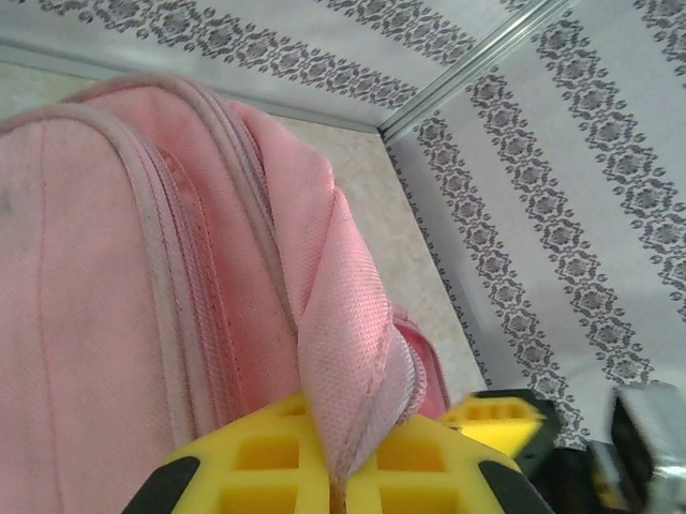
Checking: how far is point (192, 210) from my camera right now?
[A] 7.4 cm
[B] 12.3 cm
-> B
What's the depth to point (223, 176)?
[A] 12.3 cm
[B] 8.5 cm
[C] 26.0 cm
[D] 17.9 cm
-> A
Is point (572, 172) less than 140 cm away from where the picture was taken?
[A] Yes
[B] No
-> A
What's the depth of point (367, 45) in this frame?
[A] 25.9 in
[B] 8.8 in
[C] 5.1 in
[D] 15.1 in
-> A
